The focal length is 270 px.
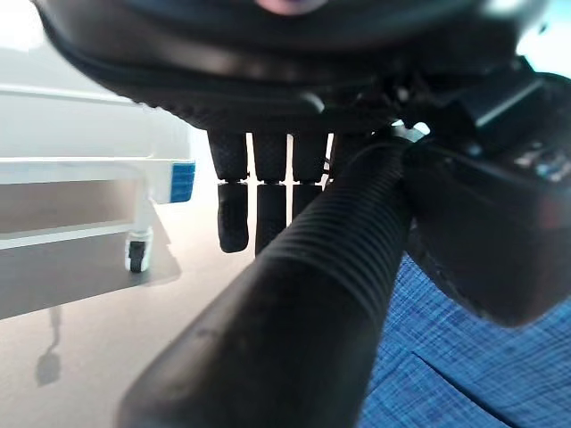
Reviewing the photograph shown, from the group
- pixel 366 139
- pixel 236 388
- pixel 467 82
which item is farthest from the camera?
pixel 366 139

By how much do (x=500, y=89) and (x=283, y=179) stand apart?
9.2 centimetres

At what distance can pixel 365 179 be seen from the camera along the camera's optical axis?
0.070m

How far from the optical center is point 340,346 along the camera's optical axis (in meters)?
0.050

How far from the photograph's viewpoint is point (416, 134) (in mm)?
89

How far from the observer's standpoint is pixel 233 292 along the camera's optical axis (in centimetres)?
5.8

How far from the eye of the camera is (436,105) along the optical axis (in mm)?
65

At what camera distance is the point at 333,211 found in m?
0.063

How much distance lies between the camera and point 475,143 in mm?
61

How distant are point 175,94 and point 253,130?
0.035m

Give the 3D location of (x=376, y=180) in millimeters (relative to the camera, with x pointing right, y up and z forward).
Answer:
(20, 11, 69)

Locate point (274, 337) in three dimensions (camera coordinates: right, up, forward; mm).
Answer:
(-4, -20, 47)

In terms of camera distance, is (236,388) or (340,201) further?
(340,201)

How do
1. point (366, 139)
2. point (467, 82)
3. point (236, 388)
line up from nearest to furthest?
point (236, 388)
point (467, 82)
point (366, 139)

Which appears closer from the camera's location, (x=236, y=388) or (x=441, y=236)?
(x=236, y=388)

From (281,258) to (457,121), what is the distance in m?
0.053

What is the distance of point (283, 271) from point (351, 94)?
4.3 centimetres

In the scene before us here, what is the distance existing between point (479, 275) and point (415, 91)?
46mm

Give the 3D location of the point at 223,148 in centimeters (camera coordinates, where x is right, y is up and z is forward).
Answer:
(-3.2, 3.2, 11.5)

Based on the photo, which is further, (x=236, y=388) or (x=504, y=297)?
(x=504, y=297)

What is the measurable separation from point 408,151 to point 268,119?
0.041 metres

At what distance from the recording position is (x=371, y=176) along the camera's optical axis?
71 millimetres

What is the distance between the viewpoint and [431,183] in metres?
0.060
